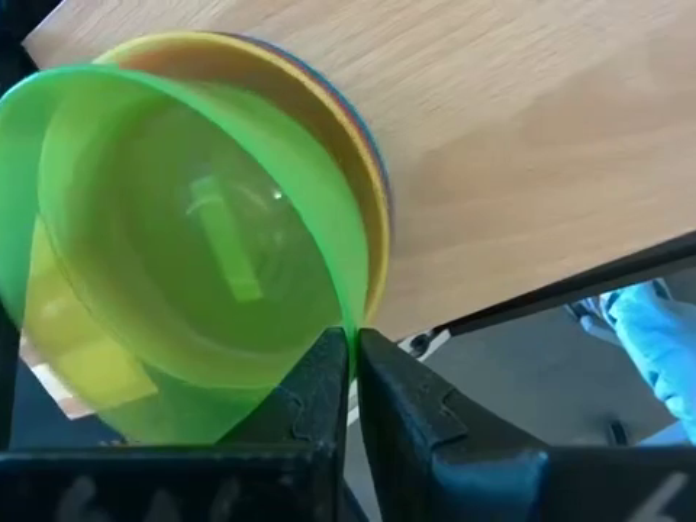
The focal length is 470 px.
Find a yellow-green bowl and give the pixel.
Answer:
(334, 109)

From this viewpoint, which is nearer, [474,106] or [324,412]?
[324,412]

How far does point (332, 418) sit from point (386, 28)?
0.152 meters

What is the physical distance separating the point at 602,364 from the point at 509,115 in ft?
4.016

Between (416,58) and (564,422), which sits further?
(564,422)

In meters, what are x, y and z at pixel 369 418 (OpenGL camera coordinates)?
(0.004, -0.030, -0.089)

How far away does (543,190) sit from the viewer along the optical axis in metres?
0.188

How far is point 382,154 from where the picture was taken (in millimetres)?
192

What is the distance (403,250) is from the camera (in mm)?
209

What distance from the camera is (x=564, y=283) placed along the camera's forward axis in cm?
24.8

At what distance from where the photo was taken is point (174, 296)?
0.498 feet

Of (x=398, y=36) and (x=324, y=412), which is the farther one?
(x=398, y=36)

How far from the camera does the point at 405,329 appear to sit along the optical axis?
0.226m

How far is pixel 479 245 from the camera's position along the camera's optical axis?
0.202 meters

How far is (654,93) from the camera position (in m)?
0.169

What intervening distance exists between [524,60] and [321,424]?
0.514ft

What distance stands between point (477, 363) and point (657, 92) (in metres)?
1.183

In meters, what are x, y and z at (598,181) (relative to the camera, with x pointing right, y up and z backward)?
(0.093, 0.030, -0.184)

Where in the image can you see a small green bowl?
(174,247)
